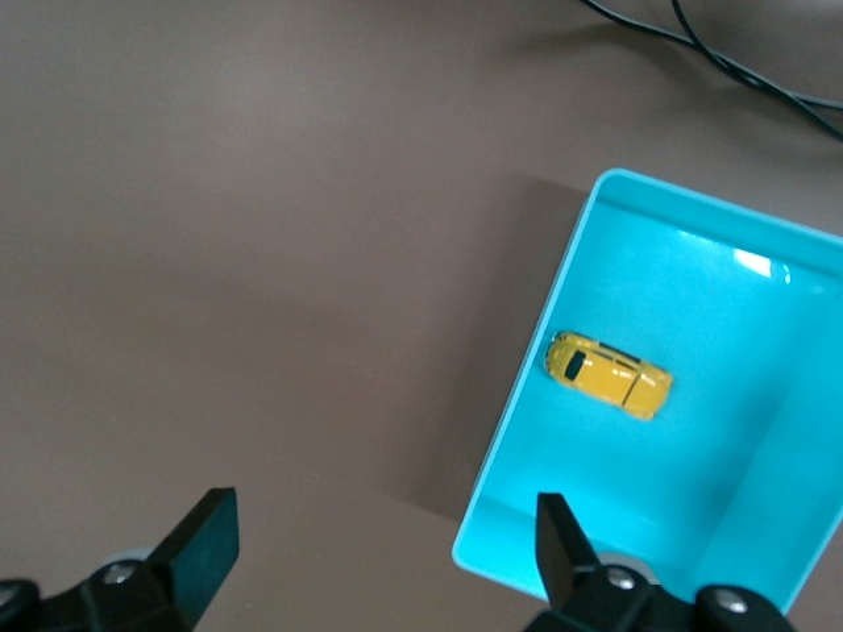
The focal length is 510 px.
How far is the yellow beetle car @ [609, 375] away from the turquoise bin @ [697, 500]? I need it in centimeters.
15.6

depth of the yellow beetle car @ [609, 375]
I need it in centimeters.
42.4

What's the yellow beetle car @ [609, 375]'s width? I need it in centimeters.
4.5

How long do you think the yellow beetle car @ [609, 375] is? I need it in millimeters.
104

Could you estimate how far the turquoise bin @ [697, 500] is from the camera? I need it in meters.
0.461

